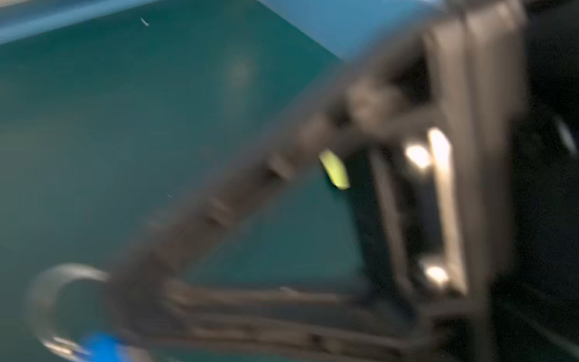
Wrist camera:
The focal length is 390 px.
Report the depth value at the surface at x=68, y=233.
0.360 m
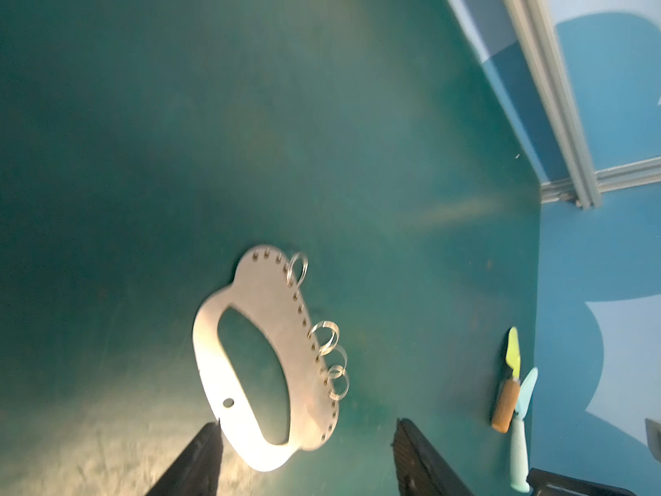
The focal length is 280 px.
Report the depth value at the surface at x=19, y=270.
0.107 m
